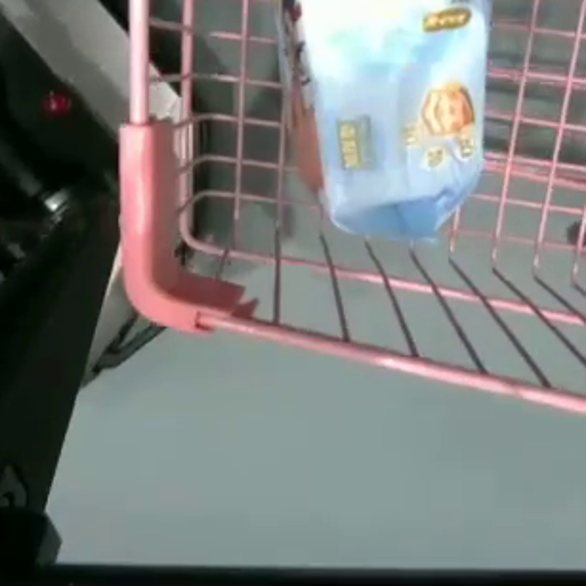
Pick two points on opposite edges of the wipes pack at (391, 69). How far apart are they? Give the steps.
Actual span ≈ 7.0 cm
Opposite edges: (300, 69), (485, 69)
Span in the image = 485 − 300 = 185 px
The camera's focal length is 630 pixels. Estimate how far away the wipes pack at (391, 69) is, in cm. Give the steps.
Depth = focal length × actual span ÷ span in the image = 630 × 7.0 ÷ 185 = 23.8 cm
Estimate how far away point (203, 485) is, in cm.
113.8
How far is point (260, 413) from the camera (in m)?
1.050
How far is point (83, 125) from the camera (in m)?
0.765
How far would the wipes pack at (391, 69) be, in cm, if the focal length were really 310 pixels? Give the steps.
Depth = focal length × actual span ÷ span in the image = 310 × 7.0 ÷ 185 = 11.7 cm
